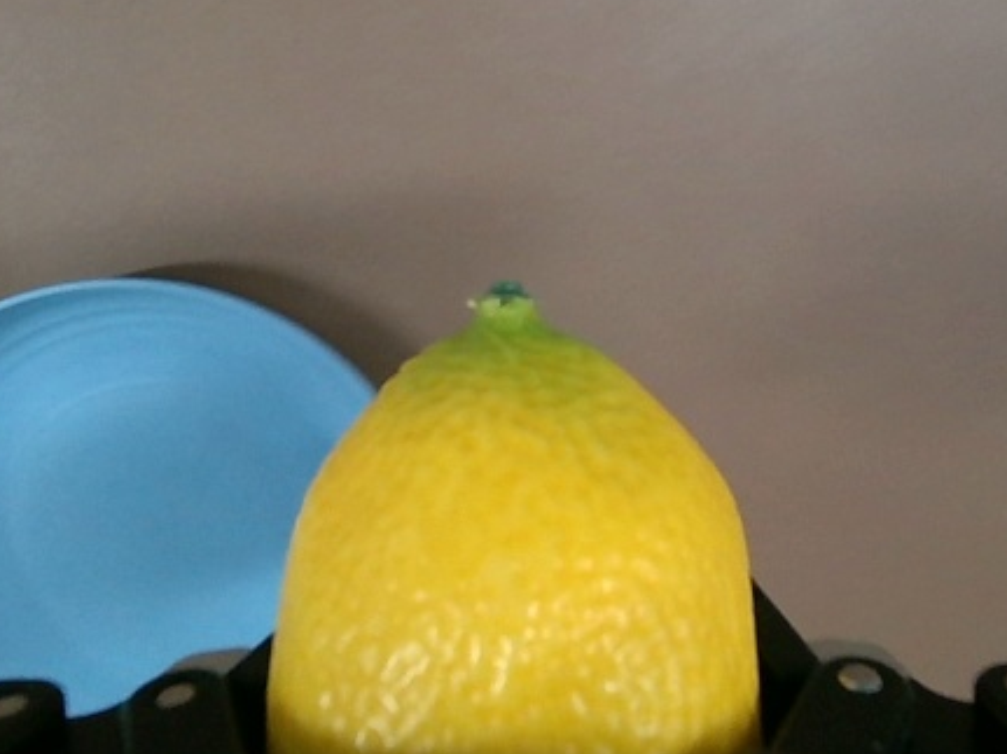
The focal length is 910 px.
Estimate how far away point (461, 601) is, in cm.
9.0
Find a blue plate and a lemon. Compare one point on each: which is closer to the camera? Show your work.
Blue plate: at (85, 465), depth: about 30.8 cm
Lemon: at (517, 622), depth: about 8.9 cm
Compare the depths: 8.9 < 30.8
Closer: lemon
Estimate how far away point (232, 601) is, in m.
0.319
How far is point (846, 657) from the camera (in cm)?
11.3
